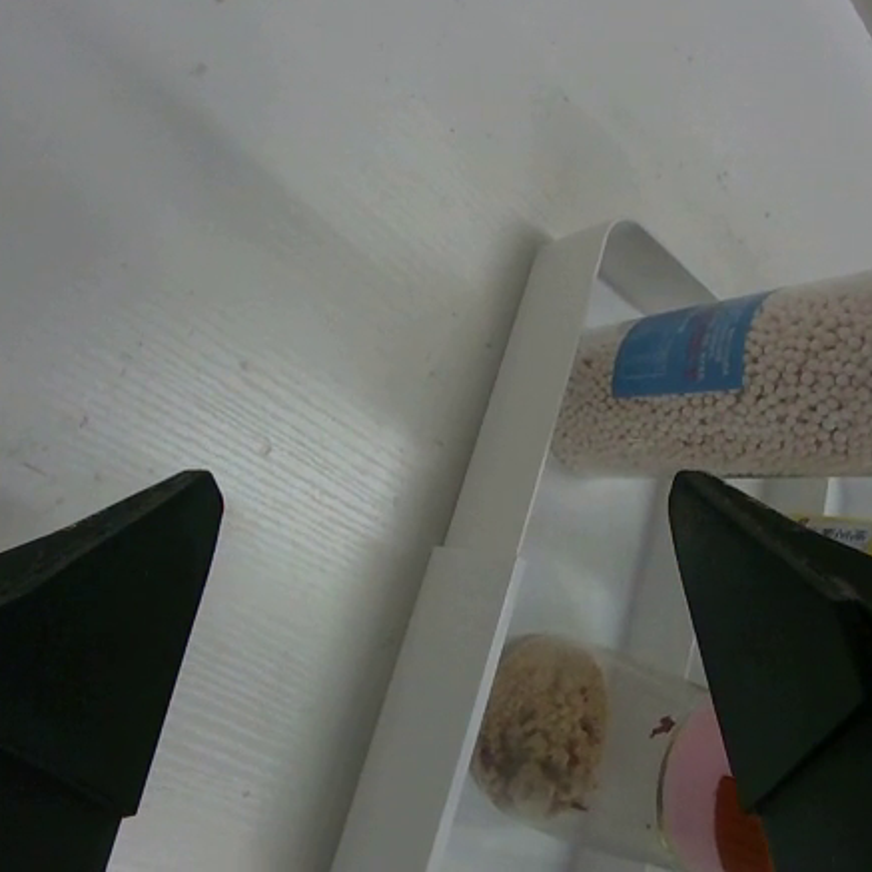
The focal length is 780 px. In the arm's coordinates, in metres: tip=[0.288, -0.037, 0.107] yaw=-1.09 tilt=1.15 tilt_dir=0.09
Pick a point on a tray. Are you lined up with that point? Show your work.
Tray: at (549, 551)
Where the gripper would land if lowered vertically: (236, 496)
Error right in the picture ≈ 0.121 m
Error up in the picture ≈ -0.020 m
Picture right, in the arm's axes = (cos(yaw), sin(yaw)) = (cos(-1.09), sin(-1.09)) = (0.462, -0.887)
Picture up, in the arm's axes = (-sin(yaw), cos(yaw)) = (0.887, 0.462)
Move = error right * picture right + error up * picture up = 0.121 * (0.462, -0.887) + (-0.020) * (0.887, 0.462) = (0.038, -0.117) m
Target = tip + move = (0.288, -0.037) + (0.038, -0.117) = (0.326, -0.154) m
Distance to move = sqrt(0.038^2 + (-0.117)^2) = 0.123 m
Lined up (within 0.02 m)? 0.123 >= 0.02, so no
